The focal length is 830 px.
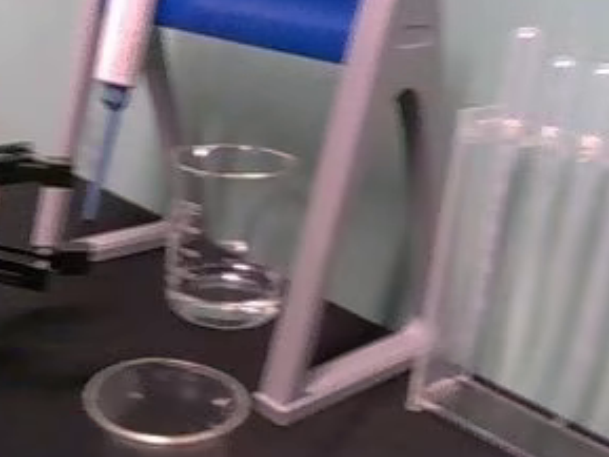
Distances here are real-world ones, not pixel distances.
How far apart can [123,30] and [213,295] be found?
19.6 centimetres

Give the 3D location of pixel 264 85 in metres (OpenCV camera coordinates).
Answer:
(-0.033, -0.114, 0.682)

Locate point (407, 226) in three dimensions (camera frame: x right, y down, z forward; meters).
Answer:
(0.072, 0.000, 0.599)

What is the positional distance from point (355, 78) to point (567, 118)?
0.11 m

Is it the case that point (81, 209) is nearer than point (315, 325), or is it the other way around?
point (315, 325)

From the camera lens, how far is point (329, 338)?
23.83 inches

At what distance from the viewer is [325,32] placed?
1.600 ft

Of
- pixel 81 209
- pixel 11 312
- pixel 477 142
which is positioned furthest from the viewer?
pixel 81 209

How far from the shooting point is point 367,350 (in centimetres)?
55.8

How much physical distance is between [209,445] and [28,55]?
2.765 feet

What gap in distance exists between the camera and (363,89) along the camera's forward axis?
1.503ft

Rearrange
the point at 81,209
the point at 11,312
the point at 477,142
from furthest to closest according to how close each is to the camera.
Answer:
the point at 81,209 > the point at 11,312 > the point at 477,142

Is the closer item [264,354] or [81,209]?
[264,354]

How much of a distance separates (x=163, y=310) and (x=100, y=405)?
0.40m

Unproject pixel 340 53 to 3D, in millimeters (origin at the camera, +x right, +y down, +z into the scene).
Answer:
(19, -97, 480)

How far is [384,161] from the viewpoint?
0.59 m

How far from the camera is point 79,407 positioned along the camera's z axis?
0.48 m

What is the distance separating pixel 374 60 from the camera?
454 millimetres

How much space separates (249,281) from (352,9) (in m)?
0.21

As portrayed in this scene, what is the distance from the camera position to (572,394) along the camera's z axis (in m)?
0.52

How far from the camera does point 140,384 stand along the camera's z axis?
242 millimetres

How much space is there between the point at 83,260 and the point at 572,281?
28.5 centimetres

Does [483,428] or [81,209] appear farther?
[81,209]
